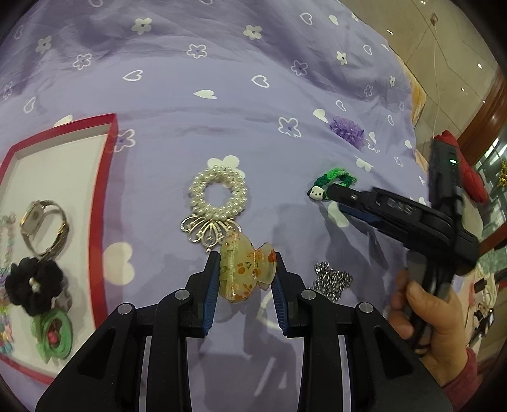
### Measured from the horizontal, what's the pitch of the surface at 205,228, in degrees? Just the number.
4

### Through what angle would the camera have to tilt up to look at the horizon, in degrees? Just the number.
55

